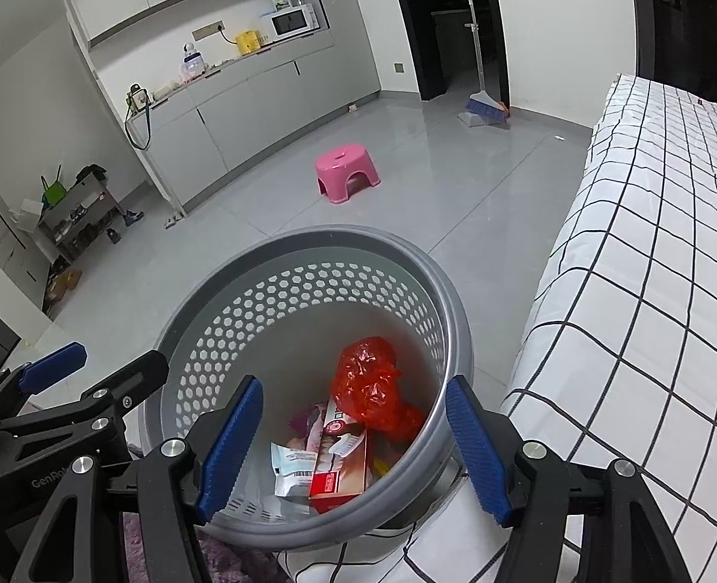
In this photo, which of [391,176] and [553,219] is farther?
[391,176]

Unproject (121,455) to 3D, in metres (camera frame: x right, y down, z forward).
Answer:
(-0.081, 0.055, 0.081)

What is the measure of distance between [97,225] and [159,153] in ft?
5.22

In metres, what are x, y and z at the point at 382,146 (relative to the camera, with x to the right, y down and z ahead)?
(0.153, -0.931, 1.985)

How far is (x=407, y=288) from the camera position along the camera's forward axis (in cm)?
26.9

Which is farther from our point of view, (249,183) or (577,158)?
(249,183)

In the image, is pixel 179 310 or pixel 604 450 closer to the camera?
pixel 604 450

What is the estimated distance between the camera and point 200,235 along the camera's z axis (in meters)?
1.82

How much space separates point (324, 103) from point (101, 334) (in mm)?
2339

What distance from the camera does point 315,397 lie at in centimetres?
42.2

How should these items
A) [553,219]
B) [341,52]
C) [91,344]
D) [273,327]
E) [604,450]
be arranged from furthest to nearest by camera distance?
1. [341,52]
2. [91,344]
3. [553,219]
4. [273,327]
5. [604,450]

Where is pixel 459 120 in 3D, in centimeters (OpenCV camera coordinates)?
(71.2, -121.3, 205.1)

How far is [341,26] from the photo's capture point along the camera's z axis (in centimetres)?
208.6

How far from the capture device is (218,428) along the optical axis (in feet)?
0.26

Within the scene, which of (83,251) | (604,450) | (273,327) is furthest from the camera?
(83,251)

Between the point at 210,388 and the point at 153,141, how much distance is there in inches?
82.08

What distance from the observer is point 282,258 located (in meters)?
0.32

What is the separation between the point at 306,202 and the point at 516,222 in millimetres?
1058

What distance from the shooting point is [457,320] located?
196 millimetres

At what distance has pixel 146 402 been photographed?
0.714 ft

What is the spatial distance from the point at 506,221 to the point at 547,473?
54.90 inches

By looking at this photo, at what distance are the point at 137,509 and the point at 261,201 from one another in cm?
197.2

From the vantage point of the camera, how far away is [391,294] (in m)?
0.30
